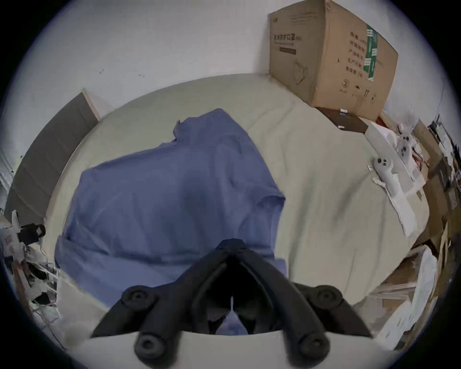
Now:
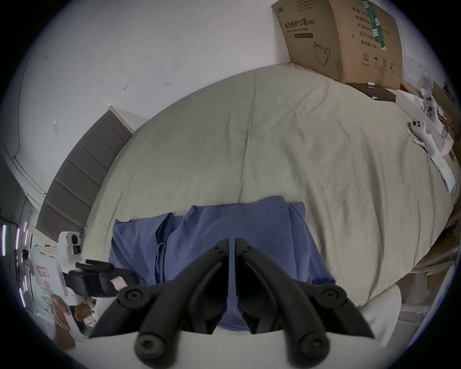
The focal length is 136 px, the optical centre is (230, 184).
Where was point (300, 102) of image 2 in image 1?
[253, 122]
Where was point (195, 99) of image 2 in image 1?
[162, 96]
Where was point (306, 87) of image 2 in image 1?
[268, 104]
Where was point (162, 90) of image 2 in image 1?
[136, 80]
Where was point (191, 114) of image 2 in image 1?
[150, 115]
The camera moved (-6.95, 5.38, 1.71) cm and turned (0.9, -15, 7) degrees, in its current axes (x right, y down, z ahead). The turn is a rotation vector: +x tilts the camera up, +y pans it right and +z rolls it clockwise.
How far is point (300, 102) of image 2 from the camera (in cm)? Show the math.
Same point in image 1: (253, 122)
Lens distortion: too large to triangulate
Estimated depth ~ 31.0 cm
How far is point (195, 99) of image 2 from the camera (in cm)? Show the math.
Same point in image 1: (162, 96)
Lens distortion: too large to triangulate
Estimated depth ~ 68.6 cm
